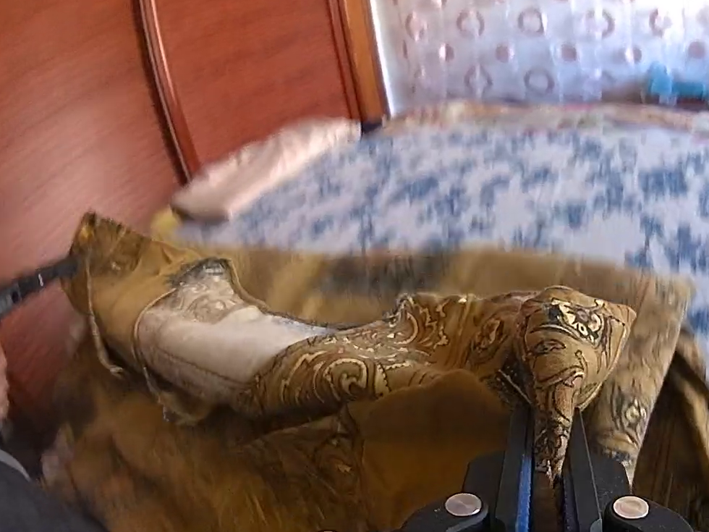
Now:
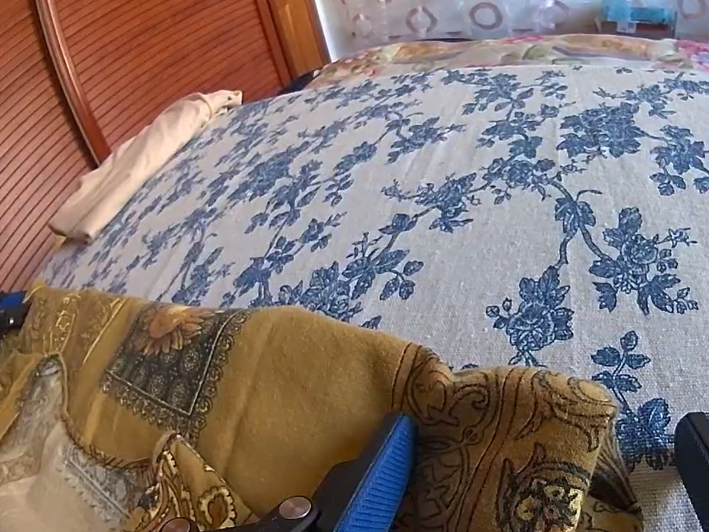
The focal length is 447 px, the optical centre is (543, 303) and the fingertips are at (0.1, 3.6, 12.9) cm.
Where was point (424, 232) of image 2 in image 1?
[560, 233]
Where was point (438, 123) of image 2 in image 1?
[552, 169]
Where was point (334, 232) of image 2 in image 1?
[494, 227]
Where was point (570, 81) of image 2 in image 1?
[639, 147]
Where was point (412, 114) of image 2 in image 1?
[529, 161]
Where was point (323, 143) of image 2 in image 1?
[463, 174]
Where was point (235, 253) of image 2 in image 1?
[411, 236]
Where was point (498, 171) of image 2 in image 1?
[600, 203]
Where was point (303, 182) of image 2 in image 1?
[456, 197]
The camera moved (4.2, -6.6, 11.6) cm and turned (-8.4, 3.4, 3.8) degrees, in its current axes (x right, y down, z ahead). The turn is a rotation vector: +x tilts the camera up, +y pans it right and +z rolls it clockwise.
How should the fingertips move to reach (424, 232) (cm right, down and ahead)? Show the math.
Match in image 1: (560, 233)
Lens distortion: small
Corrected for the turn = (560, 233) rotated by (8.4, -3.4, -3.8) degrees = (526, 164)
Shift in x = 526 − 424 = 102 px
Pixels from centre = 526 − 543 = -17 px
Depth = (focal length × move right − pixels from centre × move ahead) ÷ shift = (447 × 4.2 − (-17) × 11.6) ÷ 102 = (1877.4 − (-197.2)) ÷ 102 = 2074.6 ÷ 102 = 20.3 cm
Right of the camera ≈ -5.6 cm
Down from the camera ≈ -3.4 cm
From the fingertips = (right, down, depth) − fingertips = (-5.6, -3.4, 20.3) − (0.1, 3.6, 12.9) = (-5.7, -7.0, 7.4) cm
Is that point where the fingertips would close? no
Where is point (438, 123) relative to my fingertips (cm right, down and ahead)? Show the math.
Match in image 1: (552, 169)
Lens distortion: too large to triangulate
Estimated depth ≈ 26.6 cm
Right of the camera ≈ -6.7 cm
Down from the camera ≈ -11.6 cm
From the fingertips = (right, down, depth) − fingertips = (-6.7, -11.6, 26.6) − (0.1, 3.6, 12.9) = (-6.8, -15.2, 13.7) cm
Is that point where the fingertips would close? no
